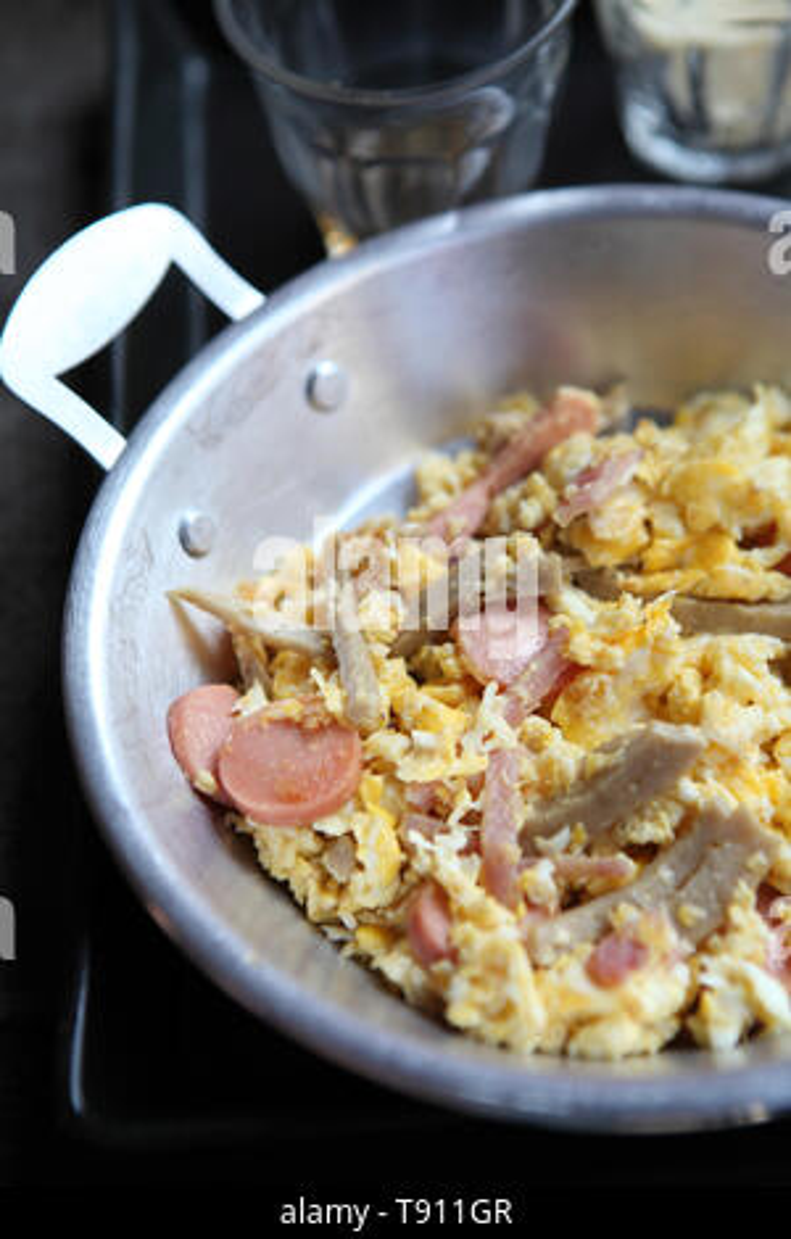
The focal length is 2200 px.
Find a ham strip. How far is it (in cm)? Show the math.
Location: (671, 884)
Edge pixels: (531, 955), (771, 836)
Size in pixels = √((771 − 531)² + (955 − 836)²) = 268 px
Physical size ≈ 4.5 cm
Distance = focal length × physical size / size in pixels = 2200 × 4.5 / 268 = 36.9 cm
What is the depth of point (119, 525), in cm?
40.0
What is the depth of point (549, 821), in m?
0.38
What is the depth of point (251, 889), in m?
0.38
